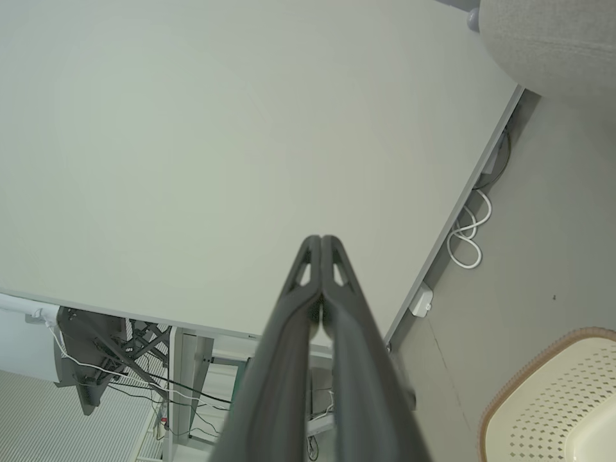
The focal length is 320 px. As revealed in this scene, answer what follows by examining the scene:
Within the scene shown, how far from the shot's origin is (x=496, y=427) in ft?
1.42

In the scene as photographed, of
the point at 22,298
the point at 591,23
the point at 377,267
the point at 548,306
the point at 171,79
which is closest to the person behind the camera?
the point at 591,23

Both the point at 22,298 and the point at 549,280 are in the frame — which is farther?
the point at 22,298

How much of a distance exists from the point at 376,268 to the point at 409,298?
0.15 m

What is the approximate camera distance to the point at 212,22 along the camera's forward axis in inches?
22.51

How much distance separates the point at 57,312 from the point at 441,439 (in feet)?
3.77

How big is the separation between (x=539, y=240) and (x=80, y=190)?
1001 millimetres

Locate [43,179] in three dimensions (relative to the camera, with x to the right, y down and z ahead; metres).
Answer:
(-0.602, -0.116, 0.720)

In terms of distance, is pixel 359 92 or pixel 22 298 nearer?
pixel 359 92

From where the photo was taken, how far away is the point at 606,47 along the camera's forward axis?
0.18 meters

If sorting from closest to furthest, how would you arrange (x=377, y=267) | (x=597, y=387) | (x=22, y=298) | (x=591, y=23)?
(x=591, y=23) < (x=597, y=387) < (x=377, y=267) < (x=22, y=298)

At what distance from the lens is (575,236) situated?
51.0 cm

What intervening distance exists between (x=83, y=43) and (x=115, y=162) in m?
0.23

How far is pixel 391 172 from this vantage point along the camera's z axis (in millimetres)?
719

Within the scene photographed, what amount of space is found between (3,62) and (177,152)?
0.35 metres

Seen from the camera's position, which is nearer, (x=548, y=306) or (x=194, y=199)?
(x=548, y=306)

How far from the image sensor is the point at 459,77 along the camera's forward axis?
61.5 cm

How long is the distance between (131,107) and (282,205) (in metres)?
0.37

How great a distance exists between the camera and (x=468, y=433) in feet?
2.17

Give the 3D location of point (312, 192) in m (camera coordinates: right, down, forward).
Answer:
(0.011, -0.091, 0.745)

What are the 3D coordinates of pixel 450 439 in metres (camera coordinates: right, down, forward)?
(0.335, 0.494, 0.709)

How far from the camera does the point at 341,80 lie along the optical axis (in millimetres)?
621

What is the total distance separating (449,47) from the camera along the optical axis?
0.59 m
